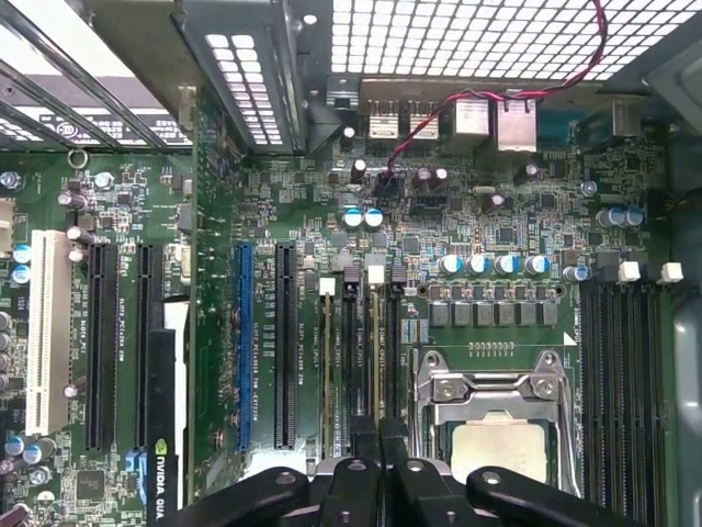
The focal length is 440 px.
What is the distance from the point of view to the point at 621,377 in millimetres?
205

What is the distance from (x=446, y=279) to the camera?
8.02 inches

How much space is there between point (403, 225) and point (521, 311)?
6.7 centimetres

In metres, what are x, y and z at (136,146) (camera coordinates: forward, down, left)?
(0.194, -0.055, 0.096)

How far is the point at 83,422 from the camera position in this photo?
0.631ft

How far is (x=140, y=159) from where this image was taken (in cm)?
20.0

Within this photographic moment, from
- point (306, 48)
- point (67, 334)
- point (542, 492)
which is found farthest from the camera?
point (67, 334)

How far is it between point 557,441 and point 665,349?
0.070 metres

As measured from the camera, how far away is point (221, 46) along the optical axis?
112 mm

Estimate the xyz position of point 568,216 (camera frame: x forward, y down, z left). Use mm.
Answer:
(209, -26, -106)

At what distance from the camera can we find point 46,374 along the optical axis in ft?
0.585

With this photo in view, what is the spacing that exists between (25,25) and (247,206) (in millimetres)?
105

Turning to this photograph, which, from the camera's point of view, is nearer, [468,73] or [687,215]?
[468,73]

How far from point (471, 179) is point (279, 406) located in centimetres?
13.8

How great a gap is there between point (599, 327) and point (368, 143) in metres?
0.139

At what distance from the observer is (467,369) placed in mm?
202

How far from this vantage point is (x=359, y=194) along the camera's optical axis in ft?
0.670

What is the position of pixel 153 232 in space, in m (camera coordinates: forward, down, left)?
(0.198, -0.017, 0.090)

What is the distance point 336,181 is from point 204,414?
117 mm

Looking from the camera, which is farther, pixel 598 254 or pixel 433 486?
pixel 598 254

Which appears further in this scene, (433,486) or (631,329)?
(631,329)

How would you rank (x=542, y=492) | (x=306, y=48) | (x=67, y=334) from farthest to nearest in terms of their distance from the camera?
(x=67, y=334) → (x=306, y=48) → (x=542, y=492)

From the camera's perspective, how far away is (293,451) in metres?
0.196
